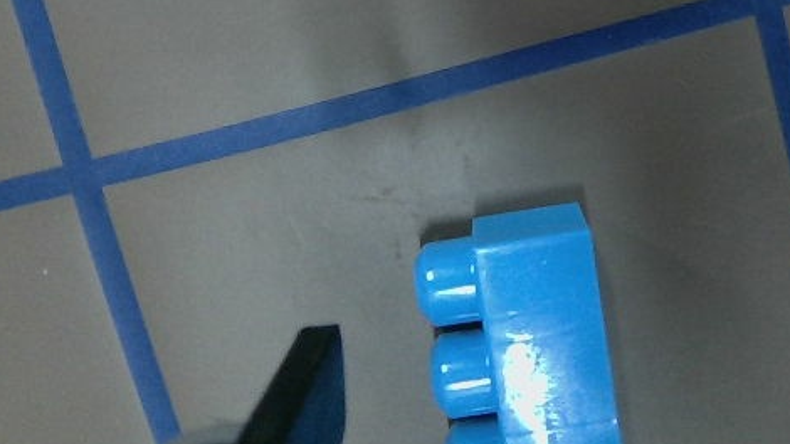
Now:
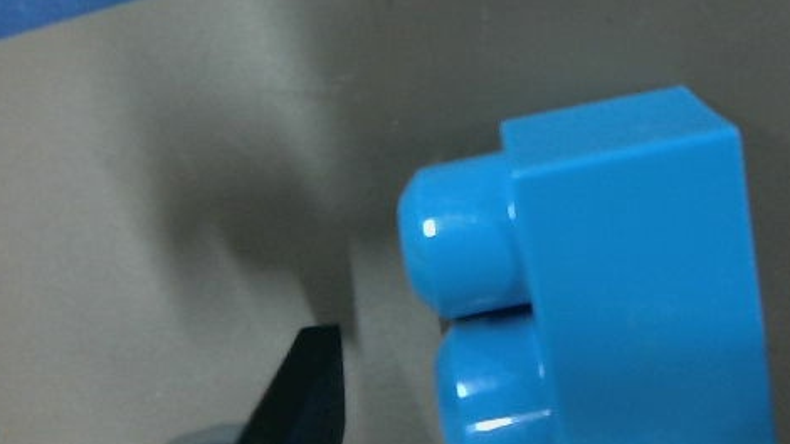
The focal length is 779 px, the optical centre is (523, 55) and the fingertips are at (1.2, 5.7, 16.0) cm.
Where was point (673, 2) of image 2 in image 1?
[571, 155]
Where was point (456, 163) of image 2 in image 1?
[445, 241]
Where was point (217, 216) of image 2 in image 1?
[313, 267]
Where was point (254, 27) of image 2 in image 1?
[340, 161]
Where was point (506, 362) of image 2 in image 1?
[469, 353]
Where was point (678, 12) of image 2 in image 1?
[574, 161]
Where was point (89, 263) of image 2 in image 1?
[238, 291]
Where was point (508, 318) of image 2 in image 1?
[471, 329]
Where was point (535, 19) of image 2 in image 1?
[493, 162]
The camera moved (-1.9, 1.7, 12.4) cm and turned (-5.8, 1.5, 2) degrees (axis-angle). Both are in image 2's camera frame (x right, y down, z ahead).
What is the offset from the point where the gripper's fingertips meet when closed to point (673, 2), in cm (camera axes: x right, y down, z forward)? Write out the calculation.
Match in image 1: (571, 155)
Lens distortion: small
With the camera's turn undone = (571, 155) rotated by (5.8, -1.5, -2) degrees = (552, 74)
Shift in x = 552 - 673 = -121 px
Pixels from centre = 552 - 523 = 29 px
Depth = (focal length × move right - pixels from centre × move ahead) / shift = (779 × (-1.9) - 29 × 12.4) / (-121) = (-1480.1 - 359.6) / (-121) = -1839.7 / (-121) = 15.2 cm
Right of the camera = (x - centre x) × depth / focal length = (673 - 523) × 15.2 / 779 = 2.9 cm
Down from the camera = (y - centre y) × depth / focal length = (2 - 55) × 15.2 / 779 = -1.0 cm
From the fingertips = (right, down, depth) - fingertips = (2.9, -1.0, 15.2) - (1.2, 5.7, 16.0) = (1.7, -6.7, -0.8) cm
Between the fingers? no
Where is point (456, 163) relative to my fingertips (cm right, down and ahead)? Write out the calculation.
Match in image 1: (445, 241)
Lens distortion: small
With the camera's turn undone = (445, 241) rotated by (5.8, -1.5, -2) degrees = (431, 163)
Shift in x = 431 - 456 = -25 px
Pixels from centre = 431 - 523 = -92 px
Depth = (focal length × move right - pixels from centre × move ahead) / shift = (779 × (-1.9) - (-92) × 12.4) / (-25) = (-1480.1 - (-1140.8)) / (-25) = -339.3 / (-25) = 13.6 cm
Right of the camera = (x - centre x) × depth / focal length = (456 - 523) × 13.6 / 779 = -1.2 cm
Down from the camera = (y - centre y) × depth / focal length = (163 - 55) × 13.6 / 779 = 1.9 cm
From the fingertips = (right, down, depth) - fingertips = (-1.2, 1.9, 13.6) - (1.2, 5.7, 16.0) = (-2.4, -3.8, -2.4) cm
Between the fingers? no
